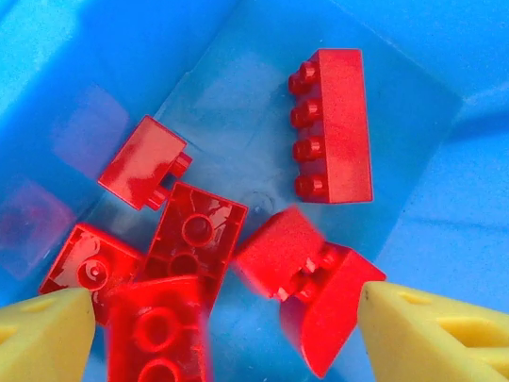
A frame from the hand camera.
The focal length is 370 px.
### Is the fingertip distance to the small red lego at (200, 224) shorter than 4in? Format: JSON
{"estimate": true}

